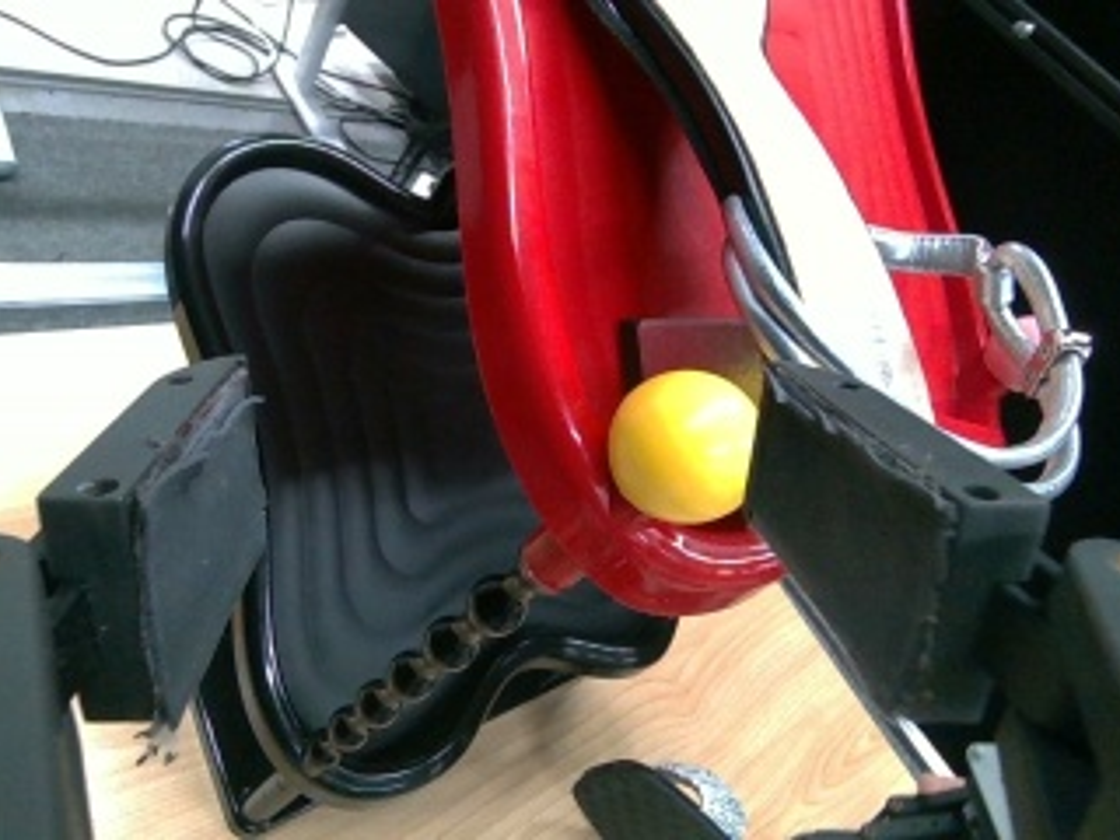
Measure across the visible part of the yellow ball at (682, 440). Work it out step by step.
Actual span ≈ 3.1 cm
Opposite edges: (682, 372), (682, 523)
Apparent span = 523 − 372 = 151 px
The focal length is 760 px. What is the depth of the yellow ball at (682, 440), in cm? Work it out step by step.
Depth = focal length × actual span ÷ apparent span = 760 × 3.1 ÷ 151 = 15.6 cm
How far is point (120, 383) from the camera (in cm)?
49.9
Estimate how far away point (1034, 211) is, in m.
1.018
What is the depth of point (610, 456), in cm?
16.3
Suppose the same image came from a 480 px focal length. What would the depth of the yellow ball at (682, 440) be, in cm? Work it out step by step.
Depth = focal length × actual span ÷ apparent span = 480 × 3.1 ÷ 151 = 9.9 cm
